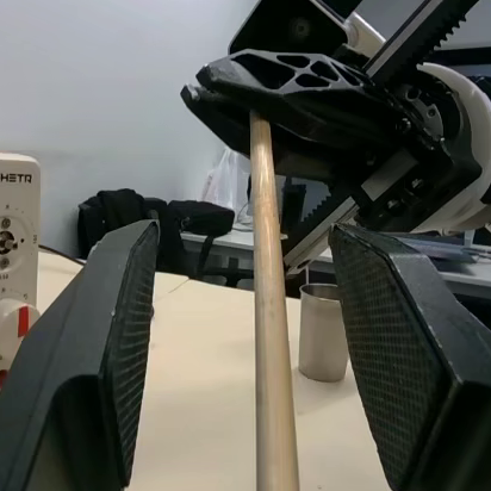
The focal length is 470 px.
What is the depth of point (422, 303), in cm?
6.7
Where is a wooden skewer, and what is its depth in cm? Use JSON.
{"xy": [277, 436], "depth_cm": 7.2}
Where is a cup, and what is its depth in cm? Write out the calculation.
Pixel: (324, 355)
Opposite edges: (323, 284), (323, 381)
Apparent size = 381 - 284 = 97 px
Physical size ≈ 9.5 cm
Distance from the camera = focal length * physical size / apparent size = 470 * 9.5 / 97 = 46.0 cm
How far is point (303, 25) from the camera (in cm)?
19.7
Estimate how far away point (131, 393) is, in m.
0.072
